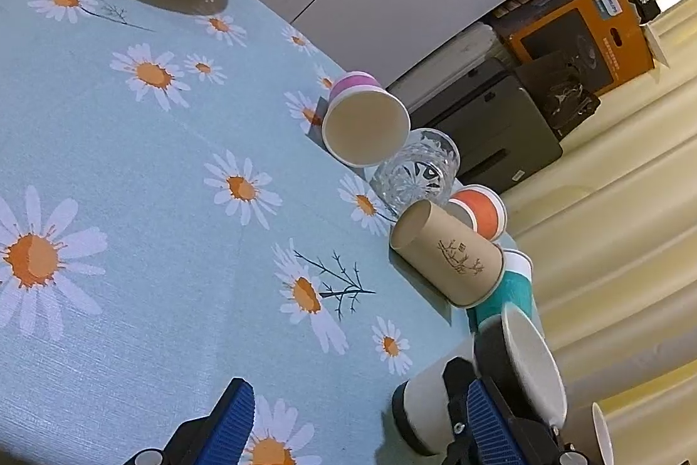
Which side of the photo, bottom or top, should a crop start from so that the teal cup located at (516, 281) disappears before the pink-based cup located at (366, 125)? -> Bottom
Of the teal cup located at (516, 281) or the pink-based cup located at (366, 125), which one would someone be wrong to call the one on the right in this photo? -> The pink-based cup
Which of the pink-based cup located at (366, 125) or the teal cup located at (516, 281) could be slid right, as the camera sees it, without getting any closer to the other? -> The teal cup
